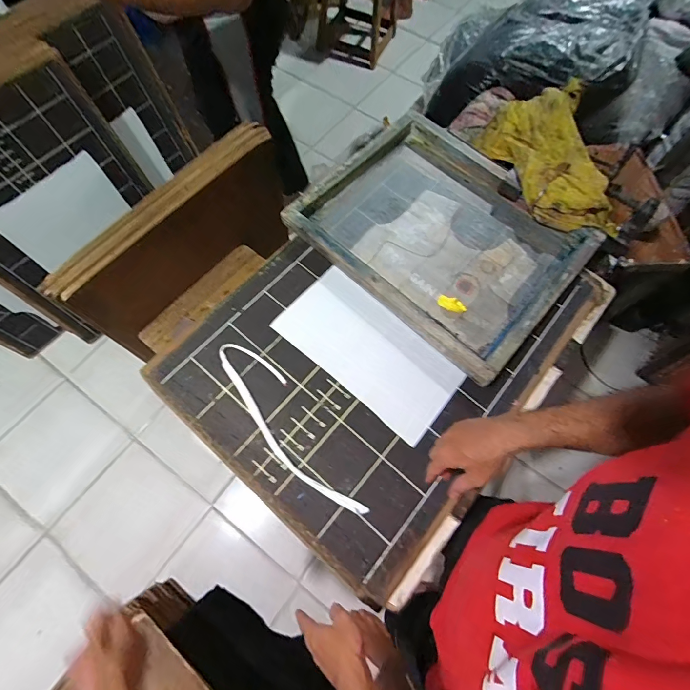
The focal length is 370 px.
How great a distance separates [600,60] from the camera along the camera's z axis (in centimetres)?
118.5

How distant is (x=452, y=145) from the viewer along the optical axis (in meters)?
0.886

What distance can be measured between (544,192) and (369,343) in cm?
52.9

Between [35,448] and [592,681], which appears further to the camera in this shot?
[35,448]

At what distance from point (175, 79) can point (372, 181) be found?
109.7cm

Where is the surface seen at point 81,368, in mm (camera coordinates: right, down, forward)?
(-1066, 94, 1478)

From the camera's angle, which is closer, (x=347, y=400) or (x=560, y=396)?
(x=347, y=400)

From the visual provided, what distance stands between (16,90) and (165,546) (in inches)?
57.71

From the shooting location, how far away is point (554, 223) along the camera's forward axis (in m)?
0.834

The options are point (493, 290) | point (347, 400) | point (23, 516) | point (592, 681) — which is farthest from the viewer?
point (23, 516)

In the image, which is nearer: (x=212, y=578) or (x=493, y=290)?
(x=493, y=290)

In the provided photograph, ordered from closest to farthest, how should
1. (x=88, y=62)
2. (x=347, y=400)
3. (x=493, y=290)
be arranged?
(x=347, y=400) < (x=493, y=290) < (x=88, y=62)

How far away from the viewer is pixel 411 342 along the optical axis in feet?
2.447

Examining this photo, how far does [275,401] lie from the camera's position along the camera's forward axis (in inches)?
27.09

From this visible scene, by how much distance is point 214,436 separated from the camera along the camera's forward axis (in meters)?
0.659

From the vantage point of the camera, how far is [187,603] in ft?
3.921

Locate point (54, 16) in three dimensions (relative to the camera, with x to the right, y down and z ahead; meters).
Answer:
(-0.856, -0.966, 1.076)

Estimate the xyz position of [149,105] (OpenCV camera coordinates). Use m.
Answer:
(-0.737, -0.903, 1.379)

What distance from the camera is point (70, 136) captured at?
1.173 metres

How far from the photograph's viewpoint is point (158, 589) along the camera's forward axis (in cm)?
114.7

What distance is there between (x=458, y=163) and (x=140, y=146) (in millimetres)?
1224

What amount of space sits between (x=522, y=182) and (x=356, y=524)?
810mm

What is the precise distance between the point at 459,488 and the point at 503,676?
0.253 metres
